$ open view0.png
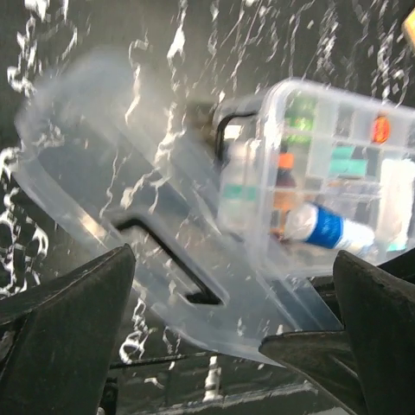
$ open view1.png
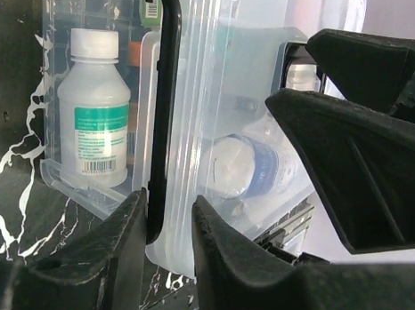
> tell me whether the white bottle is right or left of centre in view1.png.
left
